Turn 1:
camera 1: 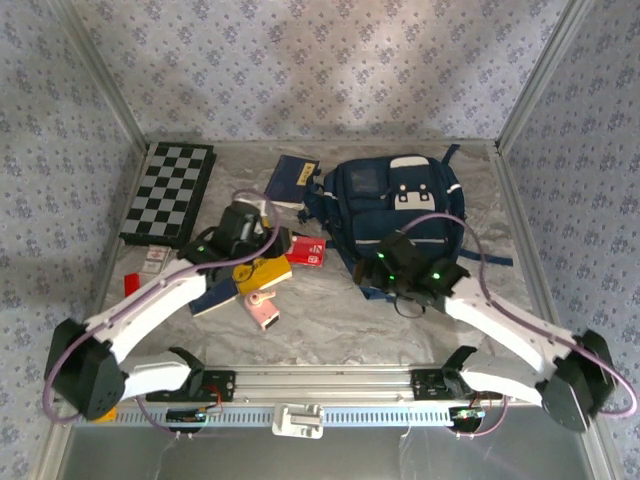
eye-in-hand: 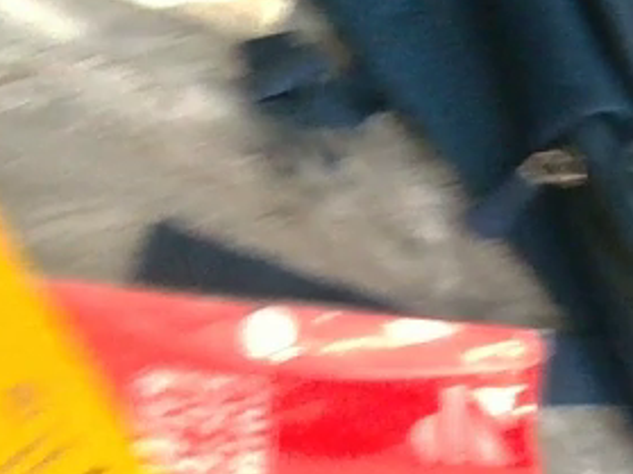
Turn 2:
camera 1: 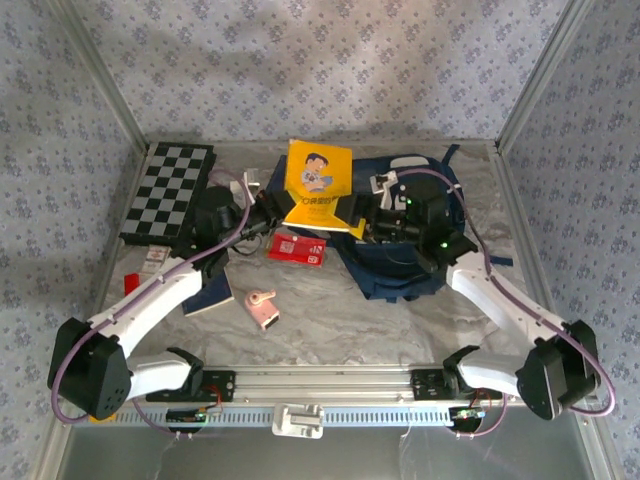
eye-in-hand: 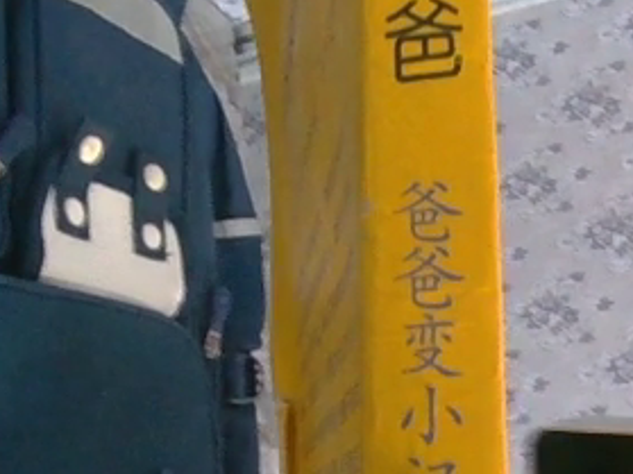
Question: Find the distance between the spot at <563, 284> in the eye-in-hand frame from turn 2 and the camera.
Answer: 74.2 centimeters

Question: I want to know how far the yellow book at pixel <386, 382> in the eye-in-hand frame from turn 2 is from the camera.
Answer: 6.2 centimeters

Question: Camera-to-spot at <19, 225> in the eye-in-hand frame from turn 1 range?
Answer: 26.1 centimeters

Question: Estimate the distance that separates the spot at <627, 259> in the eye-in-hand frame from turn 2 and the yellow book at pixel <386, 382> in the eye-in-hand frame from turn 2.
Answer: 71.6 centimeters

